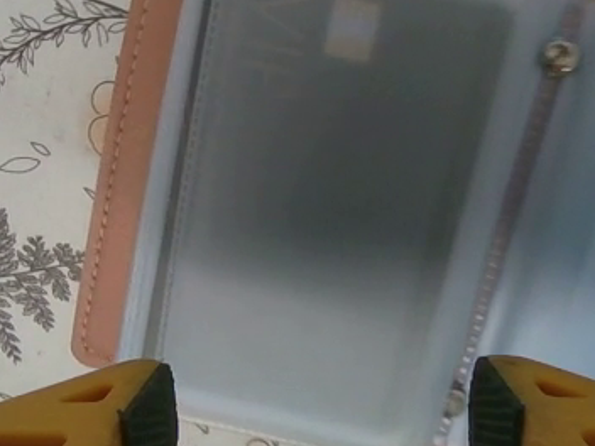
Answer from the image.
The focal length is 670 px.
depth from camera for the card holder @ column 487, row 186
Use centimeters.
12.8 centimeters from the camera.
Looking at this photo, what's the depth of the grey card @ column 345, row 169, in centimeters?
The grey card @ column 345, row 169 sits about 12.4 centimeters away.
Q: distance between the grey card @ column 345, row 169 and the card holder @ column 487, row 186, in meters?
Roughly 0.028 meters in a straight line.
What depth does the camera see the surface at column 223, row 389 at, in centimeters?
Looks like 15.2 centimeters.
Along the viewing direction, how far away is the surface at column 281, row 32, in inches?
Looks like 4.6 inches.
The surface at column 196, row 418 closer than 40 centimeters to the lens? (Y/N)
Y
